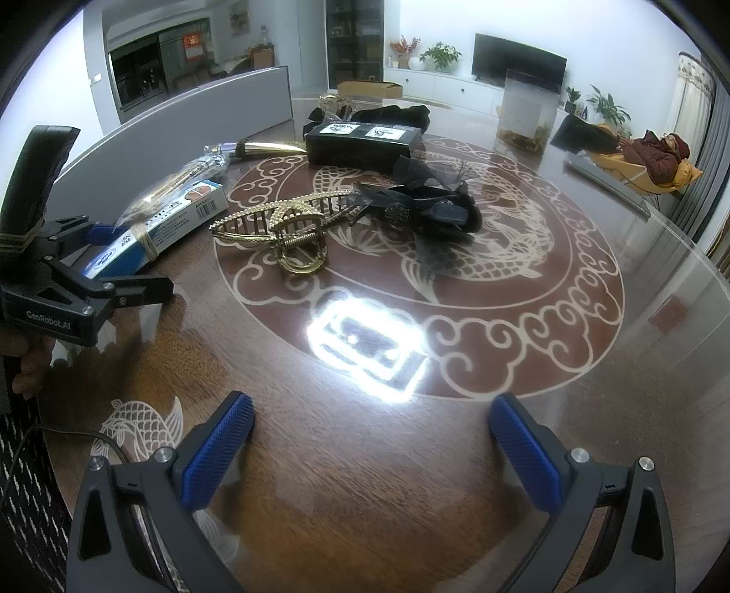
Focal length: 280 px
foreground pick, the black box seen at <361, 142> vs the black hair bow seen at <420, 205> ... the black hair bow
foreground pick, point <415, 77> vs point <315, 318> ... point <315, 318>
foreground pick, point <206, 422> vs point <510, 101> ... point <206, 422>
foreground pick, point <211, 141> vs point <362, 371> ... point <362, 371>
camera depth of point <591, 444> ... 0.096 m
